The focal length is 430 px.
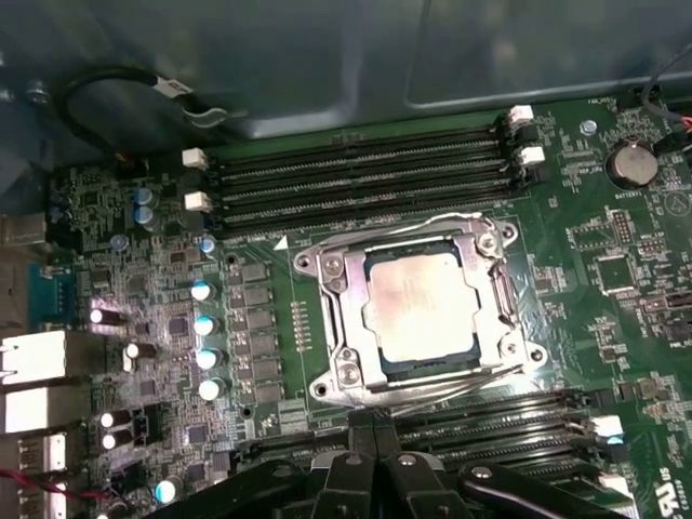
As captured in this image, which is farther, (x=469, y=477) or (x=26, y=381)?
(x=26, y=381)

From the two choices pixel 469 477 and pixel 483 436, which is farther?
pixel 483 436

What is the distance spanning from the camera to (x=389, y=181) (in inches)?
7.80

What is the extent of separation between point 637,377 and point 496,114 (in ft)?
0.45

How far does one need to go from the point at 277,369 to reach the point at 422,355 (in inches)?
2.37

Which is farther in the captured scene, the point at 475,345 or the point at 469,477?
the point at 475,345

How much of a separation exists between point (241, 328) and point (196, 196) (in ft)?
0.19

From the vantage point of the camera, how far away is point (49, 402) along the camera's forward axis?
6.05 inches

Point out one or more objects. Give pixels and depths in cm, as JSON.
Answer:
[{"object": "cpu", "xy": [420, 301], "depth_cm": 18.2}]

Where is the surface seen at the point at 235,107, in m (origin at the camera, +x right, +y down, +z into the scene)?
(-0.047, -0.068, 0.186)

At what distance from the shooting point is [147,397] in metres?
0.18

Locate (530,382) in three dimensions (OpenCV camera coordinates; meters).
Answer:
(0.080, 0.051, 0.182)

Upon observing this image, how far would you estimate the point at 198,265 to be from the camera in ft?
0.63

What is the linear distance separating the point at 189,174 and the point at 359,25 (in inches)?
3.58

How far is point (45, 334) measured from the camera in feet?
0.51

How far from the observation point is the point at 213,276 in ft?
0.63

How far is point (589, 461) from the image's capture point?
0.17m

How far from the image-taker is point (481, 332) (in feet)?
0.59
